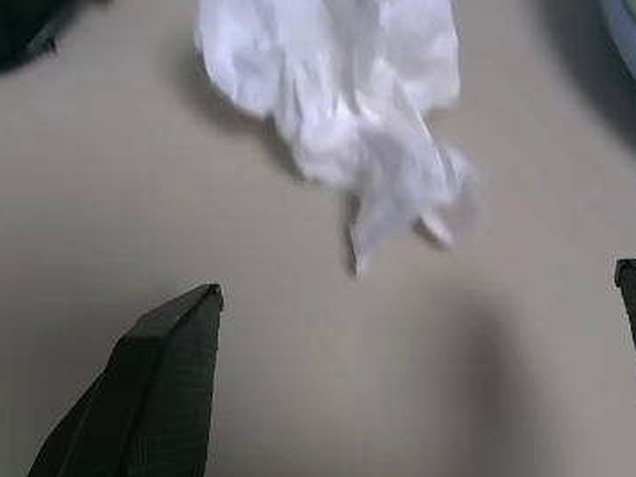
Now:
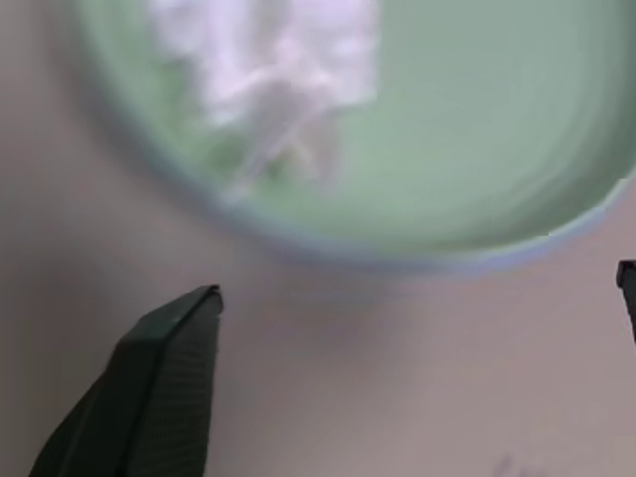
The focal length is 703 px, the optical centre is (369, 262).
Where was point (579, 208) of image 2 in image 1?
out of view
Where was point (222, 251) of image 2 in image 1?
out of view
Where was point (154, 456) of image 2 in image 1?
on the gripper
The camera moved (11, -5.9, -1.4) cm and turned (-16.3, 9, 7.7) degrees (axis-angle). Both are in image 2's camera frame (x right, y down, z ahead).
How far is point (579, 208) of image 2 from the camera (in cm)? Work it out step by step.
In image 1: out of view, so can't triangulate
Depth ≈ 19.9 cm
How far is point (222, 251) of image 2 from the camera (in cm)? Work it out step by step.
In image 1: out of view, so can't triangulate
Depth ≈ 19.4 cm
